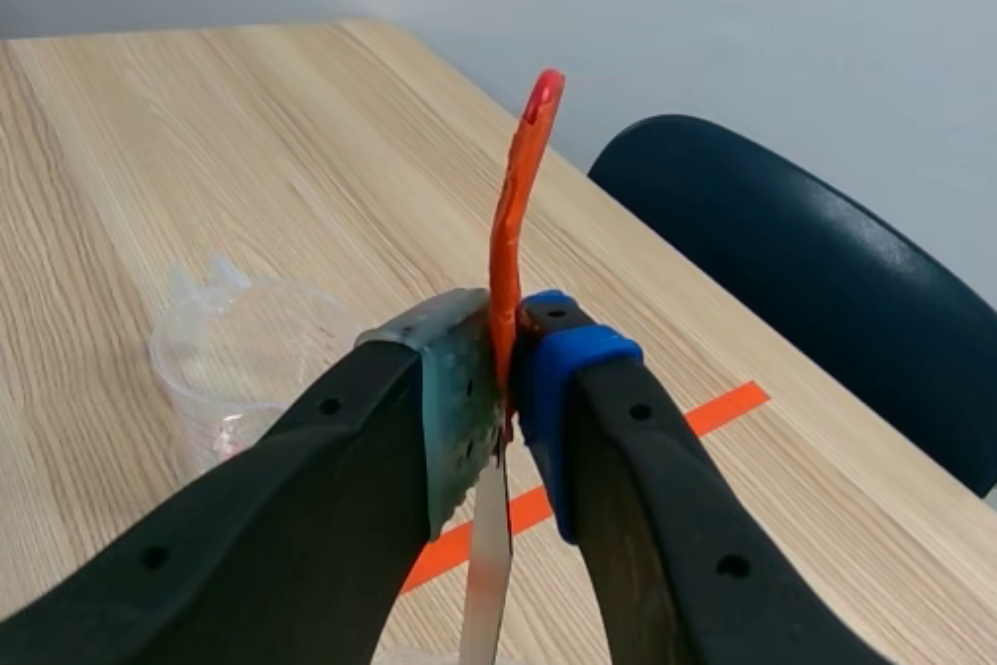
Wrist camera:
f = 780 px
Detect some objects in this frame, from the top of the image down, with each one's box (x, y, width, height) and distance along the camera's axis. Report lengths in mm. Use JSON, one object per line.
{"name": "clear plastic cup", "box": [148, 257, 211, 217], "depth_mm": 476}
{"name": "orange tape strip", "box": [403, 381, 367, 213], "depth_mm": 434}

